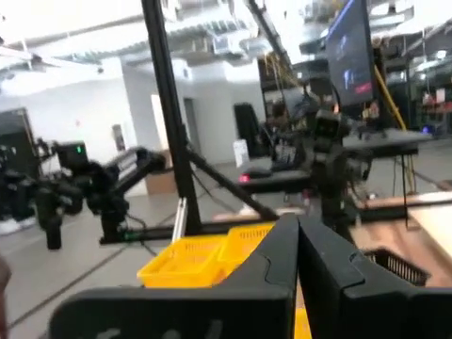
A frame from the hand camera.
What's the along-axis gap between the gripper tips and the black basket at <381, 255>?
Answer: About 29.7 centimetres
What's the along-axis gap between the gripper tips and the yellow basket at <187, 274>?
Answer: About 30.0 centimetres
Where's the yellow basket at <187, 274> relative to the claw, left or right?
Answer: Left
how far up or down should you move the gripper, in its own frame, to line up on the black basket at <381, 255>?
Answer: 22.9 centimetres down
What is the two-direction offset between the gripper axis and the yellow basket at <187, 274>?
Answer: 14.3 centimetres to the left, 26.8 centimetres down
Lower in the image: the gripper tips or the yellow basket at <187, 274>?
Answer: The yellow basket at <187, 274>
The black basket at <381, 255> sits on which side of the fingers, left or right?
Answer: Right
